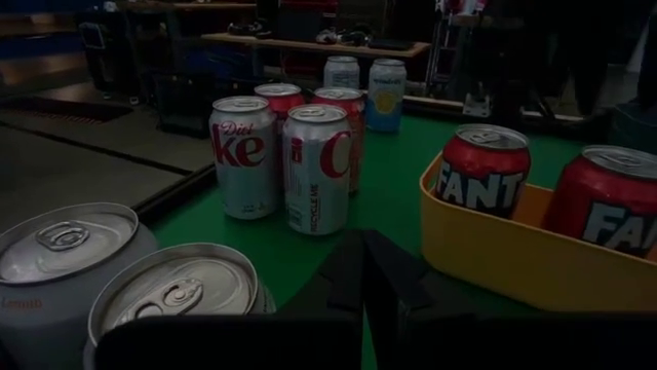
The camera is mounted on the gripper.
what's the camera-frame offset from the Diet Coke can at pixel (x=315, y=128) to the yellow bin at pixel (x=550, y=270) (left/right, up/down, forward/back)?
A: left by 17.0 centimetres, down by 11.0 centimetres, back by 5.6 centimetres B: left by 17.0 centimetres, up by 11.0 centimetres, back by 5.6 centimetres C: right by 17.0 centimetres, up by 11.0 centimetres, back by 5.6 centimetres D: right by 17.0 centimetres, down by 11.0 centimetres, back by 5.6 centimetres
D: right by 17.0 centimetres, down by 11.0 centimetres, back by 5.6 centimetres
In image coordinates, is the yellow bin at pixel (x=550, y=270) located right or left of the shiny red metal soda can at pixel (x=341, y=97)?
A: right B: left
A: right
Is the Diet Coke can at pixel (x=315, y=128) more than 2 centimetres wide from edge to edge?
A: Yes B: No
A: Yes
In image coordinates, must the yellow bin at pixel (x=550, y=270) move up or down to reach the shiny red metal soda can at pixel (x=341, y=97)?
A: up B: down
A: up
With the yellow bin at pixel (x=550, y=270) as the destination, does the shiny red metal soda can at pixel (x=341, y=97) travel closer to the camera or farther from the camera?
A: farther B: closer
B: closer
